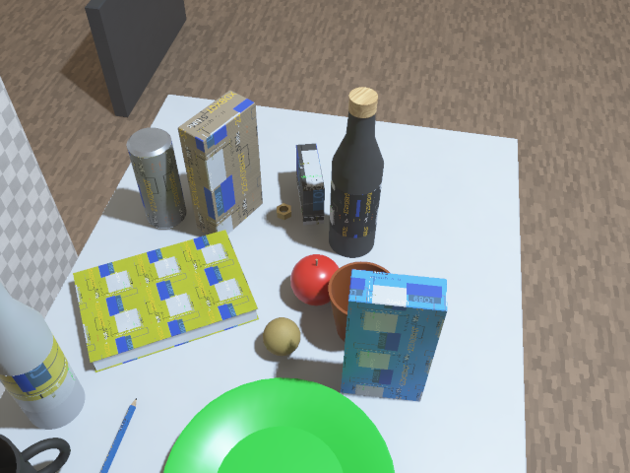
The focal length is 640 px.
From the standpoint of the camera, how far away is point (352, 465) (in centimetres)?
63.5

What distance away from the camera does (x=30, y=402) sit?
2.026 ft

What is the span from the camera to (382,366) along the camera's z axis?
2.104 ft

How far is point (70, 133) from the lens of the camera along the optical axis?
2.036 metres

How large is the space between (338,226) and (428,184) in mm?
191

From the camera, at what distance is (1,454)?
612 millimetres

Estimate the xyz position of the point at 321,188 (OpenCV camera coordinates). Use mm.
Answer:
(8, -60, 806)

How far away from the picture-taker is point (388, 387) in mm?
674

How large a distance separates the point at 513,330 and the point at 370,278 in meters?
0.260

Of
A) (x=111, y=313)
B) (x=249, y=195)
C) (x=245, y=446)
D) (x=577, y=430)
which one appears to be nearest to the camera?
(x=245, y=446)

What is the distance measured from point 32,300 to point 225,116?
2.579 feet

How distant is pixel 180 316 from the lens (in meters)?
0.730

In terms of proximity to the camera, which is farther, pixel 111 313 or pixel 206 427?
pixel 111 313

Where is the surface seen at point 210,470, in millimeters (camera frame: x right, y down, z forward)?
(-104, 231, 632)

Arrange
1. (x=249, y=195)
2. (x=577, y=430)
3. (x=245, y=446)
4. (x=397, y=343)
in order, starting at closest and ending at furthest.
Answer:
(x=397, y=343), (x=245, y=446), (x=249, y=195), (x=577, y=430)

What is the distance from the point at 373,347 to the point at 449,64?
188.7 cm

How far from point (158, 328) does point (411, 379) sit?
0.938 feet

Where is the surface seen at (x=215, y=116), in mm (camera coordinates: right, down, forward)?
(-114, -137, 730)

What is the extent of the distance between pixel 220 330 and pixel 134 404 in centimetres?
12.5

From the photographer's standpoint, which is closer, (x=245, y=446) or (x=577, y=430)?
(x=245, y=446)

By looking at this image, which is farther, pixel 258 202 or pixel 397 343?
pixel 258 202

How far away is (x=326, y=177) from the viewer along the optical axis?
2.995 feet

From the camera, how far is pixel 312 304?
746 millimetres
